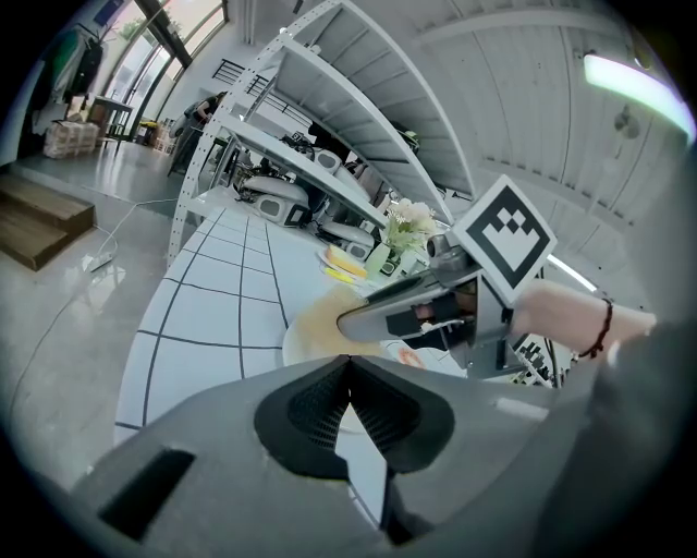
Q: Need the closer of the plate near (292, 348) and pixel (221, 358) to the camera.
A: Should be pixel (221, 358).
Q: Camera distance of pixel (396, 390) (cm)? Round it.
A: Somewhere near 6cm.
Q: Give the depth of pixel (401, 263) relative to the camera. Use cm. Round it.
A: About 172cm from the camera.
Q: distance camera pixel (474, 168)
Use cm. Round it.
A: 194cm from the camera.
Q: What distance is pixel (300, 254) from the camera at (cm)? Round it.
A: Approximately 39cm.
Q: Taking 34cm as the threshold, is pixel (416, 343) beyond it from the camera?
A: no
Q: what's the real distance pixel (474, 168) to the plate near (292, 348)
Use cm. Round it.
A: Somewhere around 324cm.
